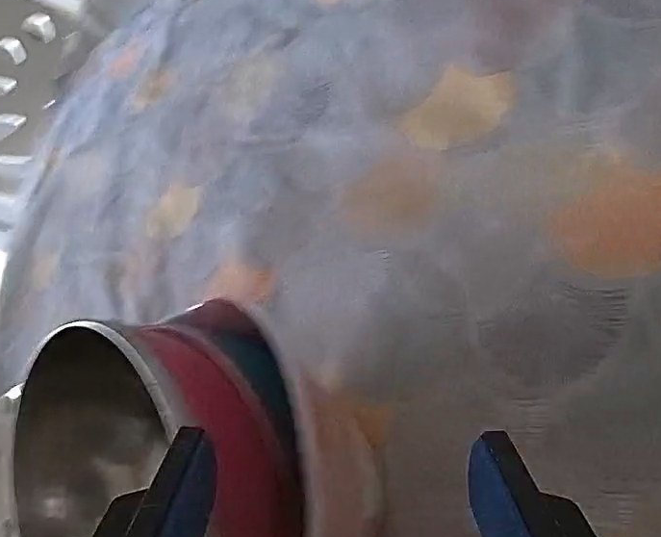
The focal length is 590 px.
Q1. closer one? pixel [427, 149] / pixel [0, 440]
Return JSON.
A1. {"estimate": "pixel [427, 149]"}

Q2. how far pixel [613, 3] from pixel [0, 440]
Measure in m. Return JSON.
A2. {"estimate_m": 0.438}

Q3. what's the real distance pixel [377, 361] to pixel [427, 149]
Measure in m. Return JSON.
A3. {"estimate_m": 0.090}

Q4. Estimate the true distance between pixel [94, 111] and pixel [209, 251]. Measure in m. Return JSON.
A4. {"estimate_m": 0.279}

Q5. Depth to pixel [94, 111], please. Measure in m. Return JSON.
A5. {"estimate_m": 0.506}

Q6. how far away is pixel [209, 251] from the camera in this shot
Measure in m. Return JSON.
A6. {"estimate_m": 0.316}

